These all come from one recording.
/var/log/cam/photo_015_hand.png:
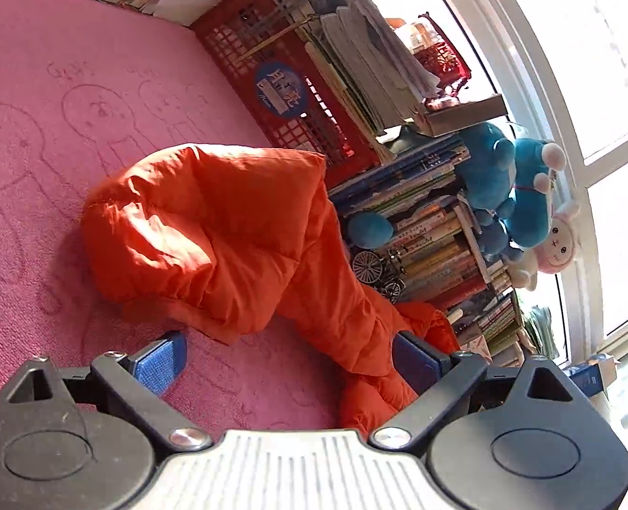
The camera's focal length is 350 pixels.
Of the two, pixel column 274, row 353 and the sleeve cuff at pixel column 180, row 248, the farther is pixel column 274, row 353.
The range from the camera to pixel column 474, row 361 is 93 mm.
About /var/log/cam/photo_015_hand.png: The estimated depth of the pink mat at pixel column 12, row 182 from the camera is 114 mm.
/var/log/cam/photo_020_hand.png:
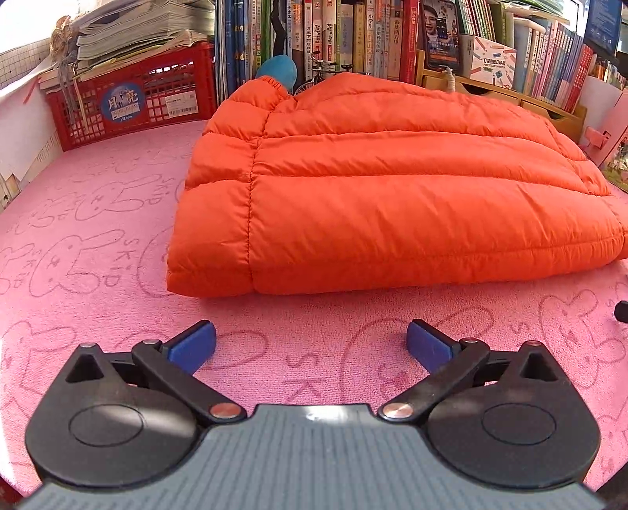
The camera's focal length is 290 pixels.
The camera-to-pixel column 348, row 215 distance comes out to 138 mm.
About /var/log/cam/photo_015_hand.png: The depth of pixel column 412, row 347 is 124 mm.
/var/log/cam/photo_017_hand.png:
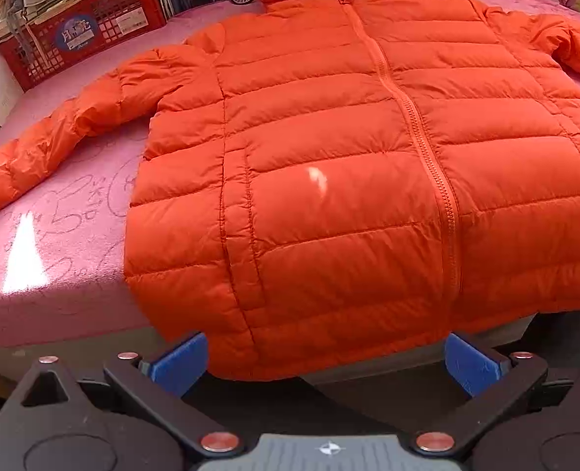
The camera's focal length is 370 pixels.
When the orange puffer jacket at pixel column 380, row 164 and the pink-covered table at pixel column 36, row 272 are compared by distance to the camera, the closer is the orange puffer jacket.
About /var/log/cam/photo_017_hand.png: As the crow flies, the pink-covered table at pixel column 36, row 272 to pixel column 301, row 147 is 271 mm.
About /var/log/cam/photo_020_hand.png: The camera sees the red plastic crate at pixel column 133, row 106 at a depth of 408 mm.
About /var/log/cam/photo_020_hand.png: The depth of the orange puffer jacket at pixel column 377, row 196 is 140 mm.
